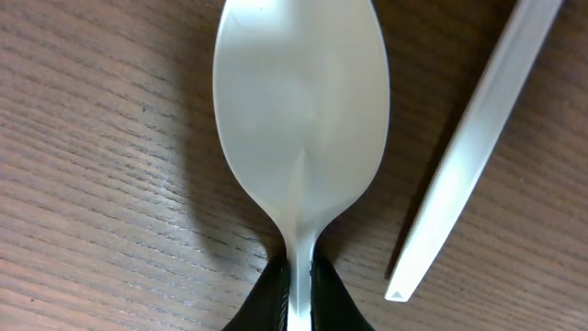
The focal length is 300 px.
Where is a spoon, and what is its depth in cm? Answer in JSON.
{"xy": [300, 92], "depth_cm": 7.3}
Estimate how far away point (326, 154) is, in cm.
8.0
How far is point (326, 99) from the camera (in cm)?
7.4
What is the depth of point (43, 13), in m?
0.07
